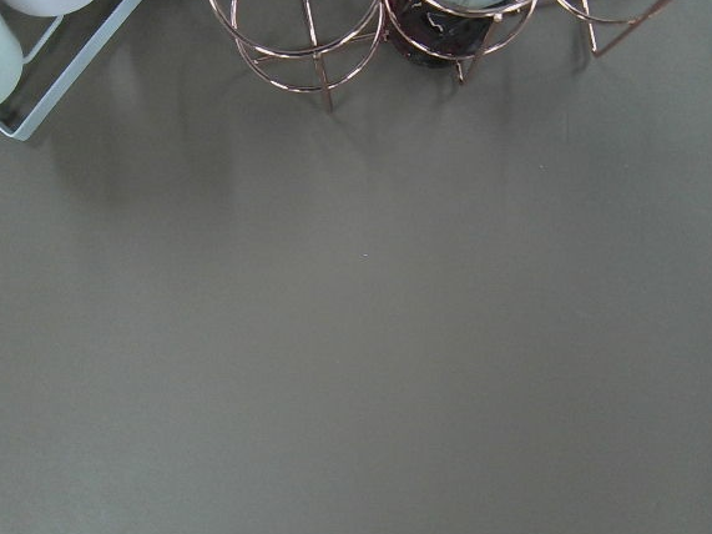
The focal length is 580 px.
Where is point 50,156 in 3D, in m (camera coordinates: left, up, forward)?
(0.208, 0.075, 0.393)

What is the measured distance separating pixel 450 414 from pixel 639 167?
206mm

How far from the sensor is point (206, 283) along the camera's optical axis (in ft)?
1.290

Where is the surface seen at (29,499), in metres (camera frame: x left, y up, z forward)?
(0.227, -0.162, 0.400)

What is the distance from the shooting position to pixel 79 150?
1.287ft

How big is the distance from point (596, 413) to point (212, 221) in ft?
0.948

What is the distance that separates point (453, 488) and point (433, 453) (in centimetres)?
2.7

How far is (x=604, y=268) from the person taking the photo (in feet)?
1.271

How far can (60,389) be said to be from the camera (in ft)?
1.303

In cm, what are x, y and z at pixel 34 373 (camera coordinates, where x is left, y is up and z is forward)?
(22.2, -7.4, 39.7)

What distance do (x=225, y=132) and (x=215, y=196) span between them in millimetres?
43

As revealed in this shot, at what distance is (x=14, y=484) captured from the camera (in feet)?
1.312

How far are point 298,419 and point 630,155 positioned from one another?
0.283m

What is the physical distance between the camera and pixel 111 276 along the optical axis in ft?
1.293

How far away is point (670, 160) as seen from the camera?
384 millimetres

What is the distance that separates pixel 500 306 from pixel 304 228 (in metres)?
0.141

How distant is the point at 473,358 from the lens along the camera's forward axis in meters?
0.391

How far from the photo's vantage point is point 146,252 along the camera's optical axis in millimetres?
393
